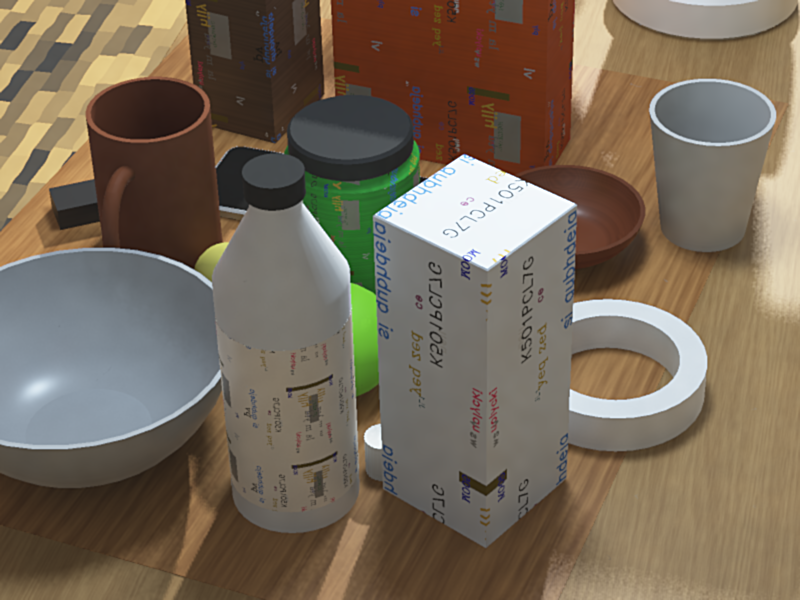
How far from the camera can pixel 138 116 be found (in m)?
1.229

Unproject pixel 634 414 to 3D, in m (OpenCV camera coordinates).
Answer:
(0.127, 0.062, 1.097)

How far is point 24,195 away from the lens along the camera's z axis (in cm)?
248.7

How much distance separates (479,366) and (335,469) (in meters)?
0.114

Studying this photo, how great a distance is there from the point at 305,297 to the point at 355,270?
198 mm

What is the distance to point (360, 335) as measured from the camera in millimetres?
1112

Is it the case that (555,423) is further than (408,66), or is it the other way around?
(408,66)

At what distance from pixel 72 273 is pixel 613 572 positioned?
1.175 ft

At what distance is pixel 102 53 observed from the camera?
9.046 ft

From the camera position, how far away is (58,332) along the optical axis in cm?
116.5

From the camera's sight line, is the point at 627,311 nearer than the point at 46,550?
No

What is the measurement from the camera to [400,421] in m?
1.048

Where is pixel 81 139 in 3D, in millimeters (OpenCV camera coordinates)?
(-408, -205, 2586)

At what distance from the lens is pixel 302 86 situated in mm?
1377

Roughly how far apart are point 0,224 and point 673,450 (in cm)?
148.2

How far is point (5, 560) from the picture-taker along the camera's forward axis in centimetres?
105.3
